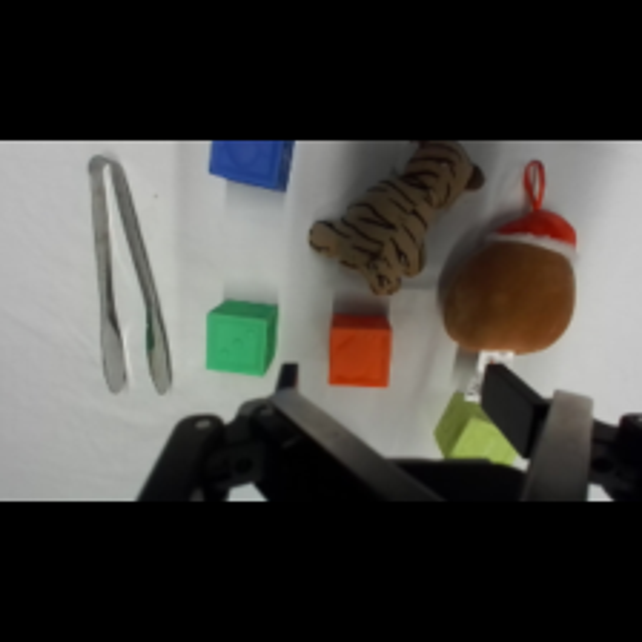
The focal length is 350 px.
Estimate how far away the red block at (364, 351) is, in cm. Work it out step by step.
Real size ≈ 5.3 cm
Edges: (331, 351), (391, 351)
Size in the image = 391 − 331 = 60 px
Depth = focal length × real size / size in the image = 350 × 5.3 / 60 = 30.9 cm
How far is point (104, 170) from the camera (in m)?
0.327
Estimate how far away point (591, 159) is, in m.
0.305
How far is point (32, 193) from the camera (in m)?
0.339
